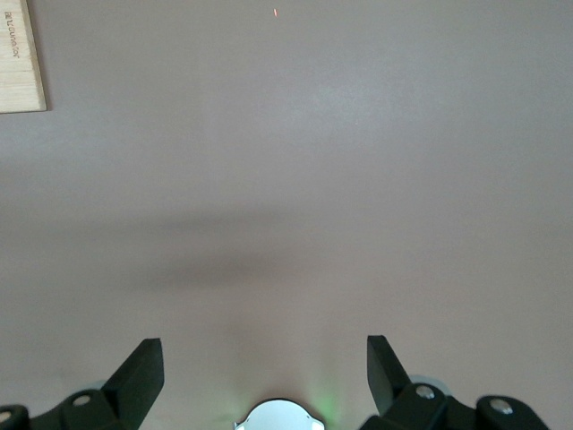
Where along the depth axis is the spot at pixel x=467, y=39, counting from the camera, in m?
About 0.576 m from the camera.

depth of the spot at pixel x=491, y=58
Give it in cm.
Roughly 58.1 cm from the viewpoint.

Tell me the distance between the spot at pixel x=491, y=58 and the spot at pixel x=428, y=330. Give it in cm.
About 50.9 cm apart.

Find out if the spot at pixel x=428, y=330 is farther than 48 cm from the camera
yes

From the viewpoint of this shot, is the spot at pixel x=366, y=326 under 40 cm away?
no

